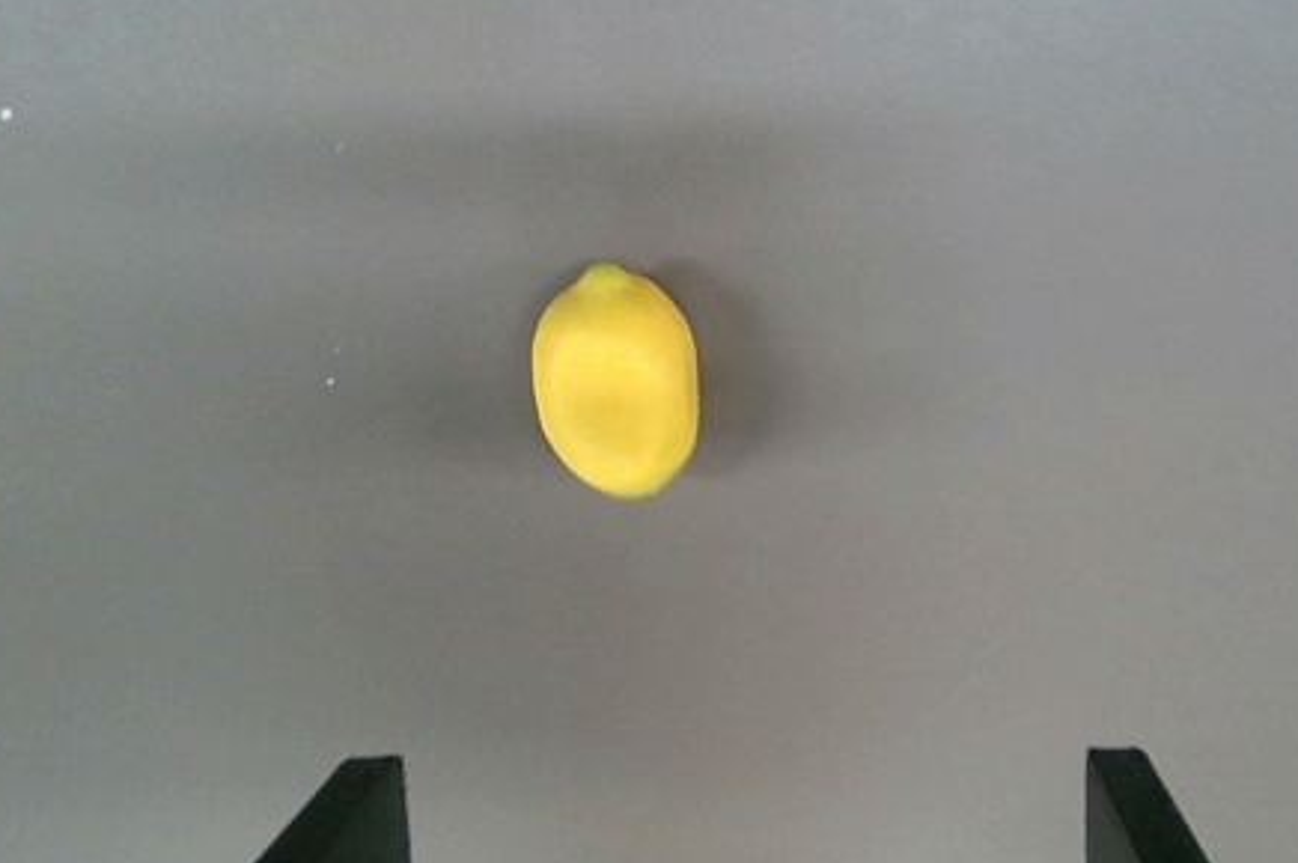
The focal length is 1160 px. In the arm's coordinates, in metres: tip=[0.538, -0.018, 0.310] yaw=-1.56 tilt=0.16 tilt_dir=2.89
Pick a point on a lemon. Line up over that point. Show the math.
Lemon: at (614, 349)
Spot straight below the gripper: (818, 296)
Offset right in the picture: about -0.070 m
Offset up in the picture: about -0.007 m
Picture right, in the arm's axes = (cos(yaw), sin(yaw)) = (cos(-1.56), sin(-1.56)) = (0.011, -1.000)
Picture up, in the arm's axes = (-sin(yaw), cos(yaw)) = (1.000, 0.011)
Move = offset right * picture right + offset up * picture up = -0.070 * (0.011, -1.000) + (-0.007) * (1.000, 0.011) = (-0.008, 0.070) m
Target = tip + move = (0.538, -0.018) + (-0.008, 0.070) = (0.530, 0.052) m
Distance to move = sqrt((-0.008)^2 + 0.070^2) = 0.070 m
Lined up to begin with (within 0.02 m)? 0.070 >= 0.02, so no
